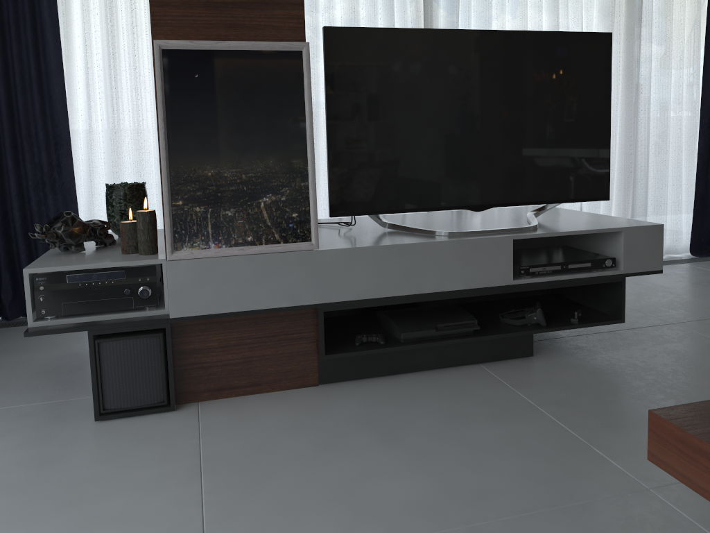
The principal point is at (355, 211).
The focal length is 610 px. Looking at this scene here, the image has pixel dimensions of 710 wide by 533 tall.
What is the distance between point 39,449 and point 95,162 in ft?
6.18

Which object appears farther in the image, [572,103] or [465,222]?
[465,222]

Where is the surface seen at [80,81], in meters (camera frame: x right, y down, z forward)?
(-1.48, -0.70, 3.31)

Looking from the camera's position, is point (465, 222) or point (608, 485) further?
point (465, 222)

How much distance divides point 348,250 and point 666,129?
3082mm

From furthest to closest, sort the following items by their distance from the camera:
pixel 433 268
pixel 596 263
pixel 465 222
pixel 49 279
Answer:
pixel 465 222
pixel 596 263
pixel 433 268
pixel 49 279

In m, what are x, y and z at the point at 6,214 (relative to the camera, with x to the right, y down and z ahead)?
(-1.81, 0.01, 3.19)

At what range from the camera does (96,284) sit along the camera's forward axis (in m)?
1.98

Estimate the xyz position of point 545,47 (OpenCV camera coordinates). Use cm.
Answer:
(77, -66, 248)

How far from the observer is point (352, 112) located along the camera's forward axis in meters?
2.29

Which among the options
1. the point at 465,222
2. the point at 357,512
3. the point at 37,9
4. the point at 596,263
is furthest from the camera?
the point at 37,9

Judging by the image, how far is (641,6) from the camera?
405 centimetres

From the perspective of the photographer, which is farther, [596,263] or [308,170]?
[596,263]

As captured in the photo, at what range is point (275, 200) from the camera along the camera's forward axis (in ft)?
6.77

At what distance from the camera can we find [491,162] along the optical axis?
2.46 m

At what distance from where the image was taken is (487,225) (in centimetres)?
257

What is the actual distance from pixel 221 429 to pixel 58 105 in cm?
210

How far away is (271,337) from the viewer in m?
2.14

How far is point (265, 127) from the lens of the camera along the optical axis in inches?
80.5

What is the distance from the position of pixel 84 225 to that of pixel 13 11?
1561 millimetres

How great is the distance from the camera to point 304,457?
170cm

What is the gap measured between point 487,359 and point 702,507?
1006 millimetres

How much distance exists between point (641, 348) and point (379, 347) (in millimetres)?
1112
